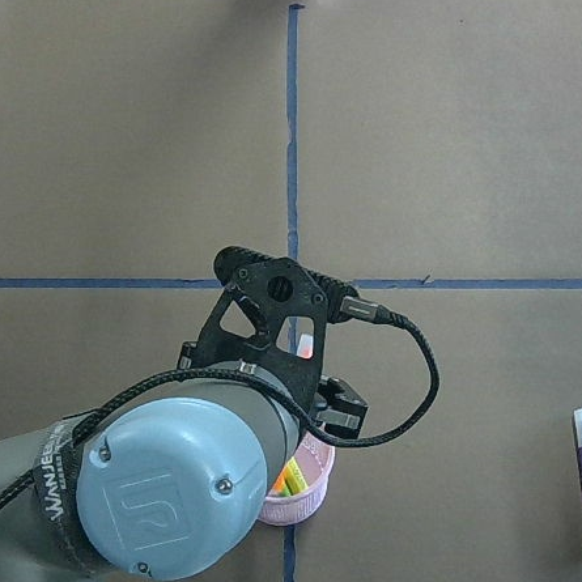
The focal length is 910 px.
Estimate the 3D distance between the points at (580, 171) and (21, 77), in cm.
59.9
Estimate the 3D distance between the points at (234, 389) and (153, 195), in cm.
51.9
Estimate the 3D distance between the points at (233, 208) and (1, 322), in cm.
25.4
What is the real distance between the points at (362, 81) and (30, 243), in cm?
39.1
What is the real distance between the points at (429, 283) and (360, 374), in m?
0.118
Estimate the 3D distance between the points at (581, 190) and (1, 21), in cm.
65.5
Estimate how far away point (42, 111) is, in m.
0.968
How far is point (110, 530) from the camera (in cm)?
39.7
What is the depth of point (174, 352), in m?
0.869
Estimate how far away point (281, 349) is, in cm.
52.6
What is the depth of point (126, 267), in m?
0.902
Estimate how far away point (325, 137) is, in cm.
95.7
